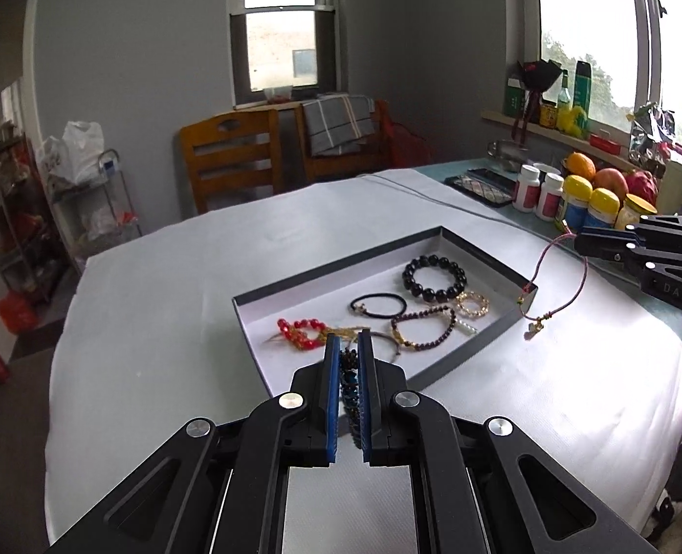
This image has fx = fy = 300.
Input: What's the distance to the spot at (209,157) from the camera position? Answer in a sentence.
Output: In camera coordinates, the spot at (209,157) has a depth of 107.7 centimeters.
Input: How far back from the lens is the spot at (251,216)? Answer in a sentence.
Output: The estimated depth of the spot at (251,216) from the camera is 54.5 centimeters.
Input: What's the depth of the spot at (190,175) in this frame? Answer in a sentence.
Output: The camera is separated from the spot at (190,175) by 108.1 centimeters.
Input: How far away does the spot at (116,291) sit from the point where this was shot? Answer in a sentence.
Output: In camera coordinates, the spot at (116,291) has a depth of 37.6 centimeters.
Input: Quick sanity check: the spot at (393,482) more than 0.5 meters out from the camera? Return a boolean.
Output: False
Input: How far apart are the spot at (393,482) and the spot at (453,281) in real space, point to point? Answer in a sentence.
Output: A straight line from the spot at (393,482) to the spot at (453,281) would be 25.7 centimeters long.
